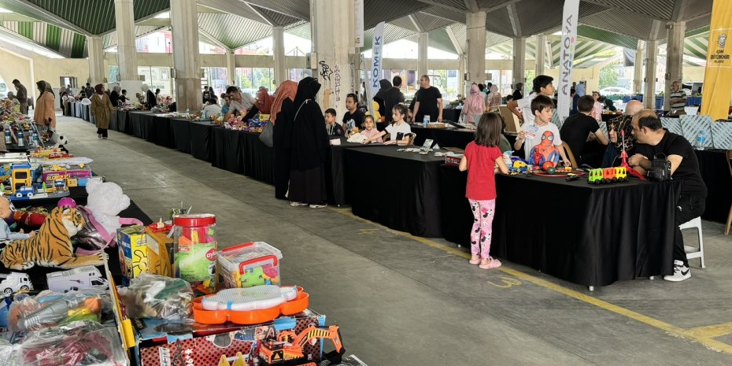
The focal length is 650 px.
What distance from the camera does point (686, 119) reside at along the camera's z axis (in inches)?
292

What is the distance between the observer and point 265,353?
207cm

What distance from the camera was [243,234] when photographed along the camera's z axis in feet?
20.6

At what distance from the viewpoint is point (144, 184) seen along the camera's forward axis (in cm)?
956

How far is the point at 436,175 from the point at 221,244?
203 cm

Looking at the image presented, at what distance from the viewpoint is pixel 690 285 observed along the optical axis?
4.57 metres

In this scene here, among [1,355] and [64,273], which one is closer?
[1,355]

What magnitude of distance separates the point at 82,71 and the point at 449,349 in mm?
44289

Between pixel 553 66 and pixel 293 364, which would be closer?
pixel 293 364

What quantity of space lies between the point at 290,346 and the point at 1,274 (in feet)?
4.58

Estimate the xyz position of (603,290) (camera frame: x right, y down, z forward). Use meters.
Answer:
(1.64, 0.74, 4.45)

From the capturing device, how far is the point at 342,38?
410 inches

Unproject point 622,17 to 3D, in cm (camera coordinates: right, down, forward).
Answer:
(1177, -759, 2954)

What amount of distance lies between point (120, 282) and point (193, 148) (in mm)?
10815

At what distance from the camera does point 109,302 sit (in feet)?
7.78

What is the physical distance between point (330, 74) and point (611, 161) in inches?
213

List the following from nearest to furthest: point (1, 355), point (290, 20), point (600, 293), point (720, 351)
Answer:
point (1, 355) → point (720, 351) → point (600, 293) → point (290, 20)

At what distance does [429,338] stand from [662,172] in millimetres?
2100

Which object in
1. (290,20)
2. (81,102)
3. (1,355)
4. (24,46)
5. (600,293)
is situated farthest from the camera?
(24,46)

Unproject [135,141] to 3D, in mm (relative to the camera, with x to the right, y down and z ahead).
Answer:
(-5902, -1072, 16985)

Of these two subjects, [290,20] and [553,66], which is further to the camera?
[553,66]

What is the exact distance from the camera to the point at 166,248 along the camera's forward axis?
2.76m

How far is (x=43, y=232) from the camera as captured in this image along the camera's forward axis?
290 centimetres
